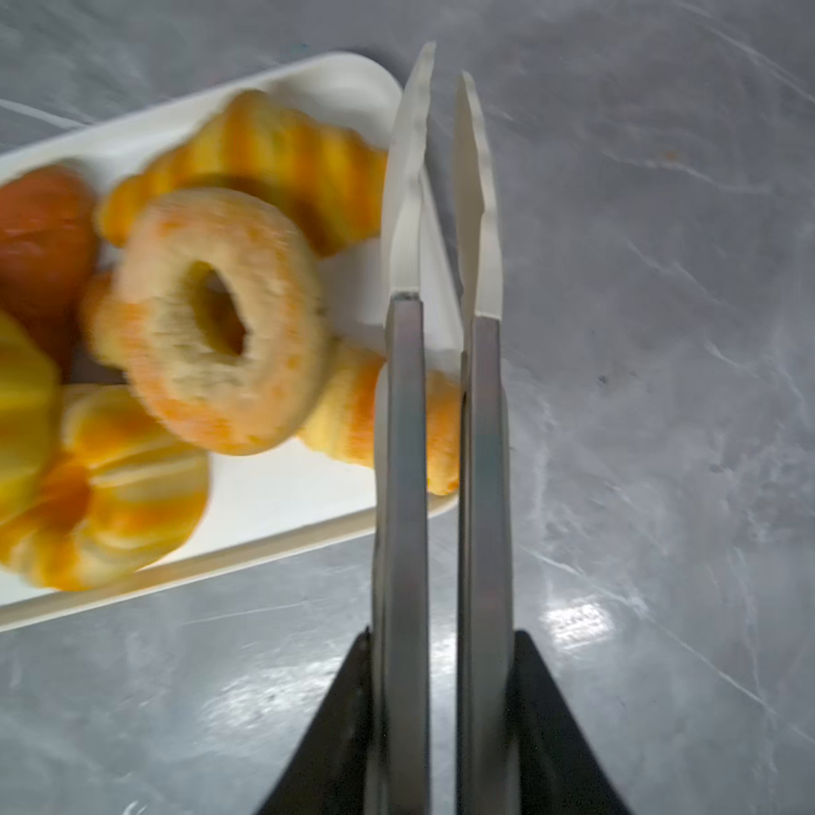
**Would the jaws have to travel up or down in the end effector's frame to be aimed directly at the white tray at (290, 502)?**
down

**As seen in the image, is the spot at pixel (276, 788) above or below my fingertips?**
Below

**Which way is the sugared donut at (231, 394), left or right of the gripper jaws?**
left

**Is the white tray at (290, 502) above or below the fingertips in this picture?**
Above

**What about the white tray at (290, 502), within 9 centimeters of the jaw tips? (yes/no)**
No

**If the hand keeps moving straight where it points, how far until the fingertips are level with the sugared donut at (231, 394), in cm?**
9.5

